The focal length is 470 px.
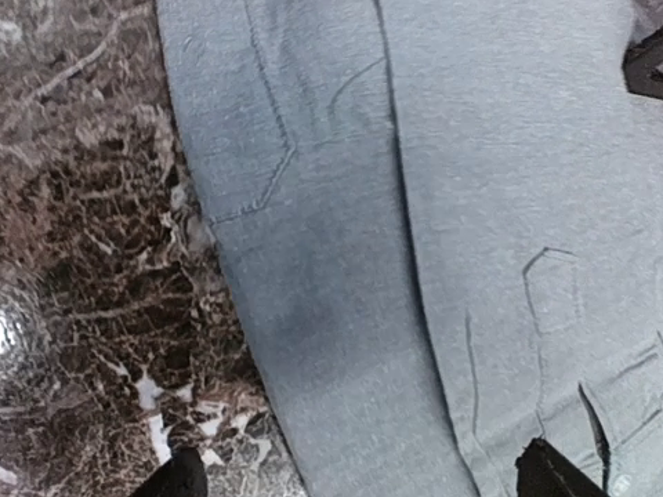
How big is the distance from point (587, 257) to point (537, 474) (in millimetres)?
133

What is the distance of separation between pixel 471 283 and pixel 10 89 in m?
0.175

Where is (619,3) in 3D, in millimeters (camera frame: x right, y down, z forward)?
(168, -142, 215)

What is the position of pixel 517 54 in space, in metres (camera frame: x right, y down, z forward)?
(0.082, -0.085, 0.186)

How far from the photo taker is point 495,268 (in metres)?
0.172

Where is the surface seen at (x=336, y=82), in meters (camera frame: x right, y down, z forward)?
(0.001, -0.059, 0.162)

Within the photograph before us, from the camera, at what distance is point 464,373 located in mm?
165

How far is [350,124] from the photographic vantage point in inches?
6.40

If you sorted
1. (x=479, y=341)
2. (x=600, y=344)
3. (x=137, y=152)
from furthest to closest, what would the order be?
(x=600, y=344) > (x=479, y=341) > (x=137, y=152)

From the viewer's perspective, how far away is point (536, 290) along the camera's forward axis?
0.179m

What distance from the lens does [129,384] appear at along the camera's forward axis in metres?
0.133

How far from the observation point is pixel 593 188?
0.194m

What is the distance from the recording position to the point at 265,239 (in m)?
0.149

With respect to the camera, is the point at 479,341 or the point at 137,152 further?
the point at 479,341

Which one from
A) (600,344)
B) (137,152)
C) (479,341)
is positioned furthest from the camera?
(600,344)

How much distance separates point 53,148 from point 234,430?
106 millimetres

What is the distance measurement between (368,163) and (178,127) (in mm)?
66

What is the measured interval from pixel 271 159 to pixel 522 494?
0.401 feet

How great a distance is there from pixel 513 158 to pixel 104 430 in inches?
7.09

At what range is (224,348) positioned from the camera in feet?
0.473

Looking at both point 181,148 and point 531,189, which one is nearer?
point 181,148

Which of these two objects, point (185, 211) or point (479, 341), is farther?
point (479, 341)

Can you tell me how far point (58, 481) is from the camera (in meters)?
0.122
